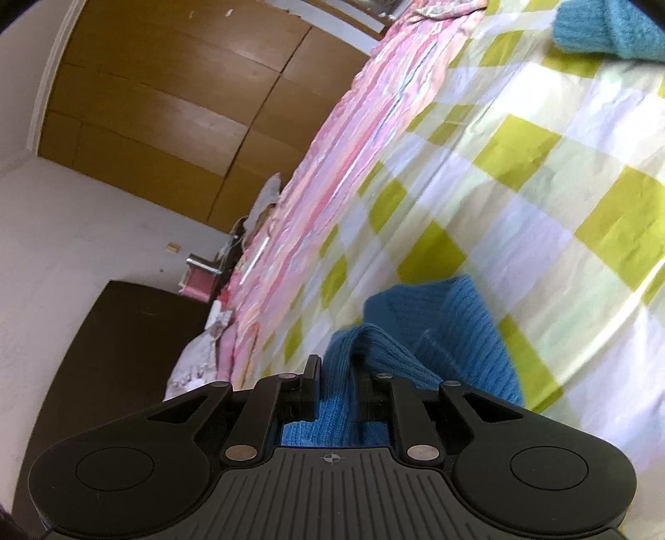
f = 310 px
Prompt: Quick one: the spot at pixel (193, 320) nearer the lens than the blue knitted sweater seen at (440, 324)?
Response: no

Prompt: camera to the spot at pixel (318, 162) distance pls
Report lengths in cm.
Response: 76.2 cm from the camera.

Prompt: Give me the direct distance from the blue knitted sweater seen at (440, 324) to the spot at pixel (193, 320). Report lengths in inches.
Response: 57.9 in

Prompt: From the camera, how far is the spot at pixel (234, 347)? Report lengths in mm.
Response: 875 mm from the camera.

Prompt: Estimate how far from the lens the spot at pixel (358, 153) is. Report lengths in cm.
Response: That's 51.5 cm.

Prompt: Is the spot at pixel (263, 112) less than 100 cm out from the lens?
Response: no

